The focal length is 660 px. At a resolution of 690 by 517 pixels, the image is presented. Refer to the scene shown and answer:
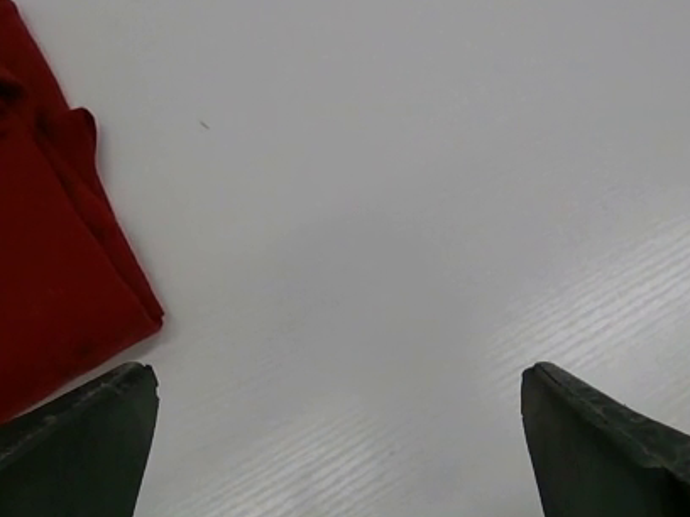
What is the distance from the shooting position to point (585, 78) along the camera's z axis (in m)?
0.365

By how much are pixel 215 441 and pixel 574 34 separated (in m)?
0.293

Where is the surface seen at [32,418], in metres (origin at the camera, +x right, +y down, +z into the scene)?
(-0.052, 0.026, 0.109)

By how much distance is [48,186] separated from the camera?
323 mm

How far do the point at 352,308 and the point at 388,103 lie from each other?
0.119 m

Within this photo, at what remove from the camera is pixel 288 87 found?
0.373 metres

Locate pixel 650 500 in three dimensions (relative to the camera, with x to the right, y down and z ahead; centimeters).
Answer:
(3.9, 3.1, 8.1)

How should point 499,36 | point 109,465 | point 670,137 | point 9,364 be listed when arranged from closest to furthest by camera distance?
point 109,465
point 9,364
point 670,137
point 499,36

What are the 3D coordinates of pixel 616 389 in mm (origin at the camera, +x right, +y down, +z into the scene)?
(125, 60, 297)

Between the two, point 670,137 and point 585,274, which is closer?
point 585,274

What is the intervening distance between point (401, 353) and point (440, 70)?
0.164 meters

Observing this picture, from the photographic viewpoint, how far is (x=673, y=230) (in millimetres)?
327

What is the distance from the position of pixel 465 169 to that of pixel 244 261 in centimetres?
12.3

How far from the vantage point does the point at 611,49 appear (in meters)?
0.371

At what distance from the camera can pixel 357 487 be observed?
287 millimetres

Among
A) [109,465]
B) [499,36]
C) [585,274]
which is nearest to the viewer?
[109,465]

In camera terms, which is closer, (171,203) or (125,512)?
(125,512)

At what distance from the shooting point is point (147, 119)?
37.0cm

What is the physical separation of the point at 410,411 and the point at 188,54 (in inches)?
9.32

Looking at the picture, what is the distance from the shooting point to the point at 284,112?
1.204 ft

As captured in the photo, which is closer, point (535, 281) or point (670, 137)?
point (535, 281)

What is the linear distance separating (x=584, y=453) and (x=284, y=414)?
0.211 metres

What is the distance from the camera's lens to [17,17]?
1.278 ft
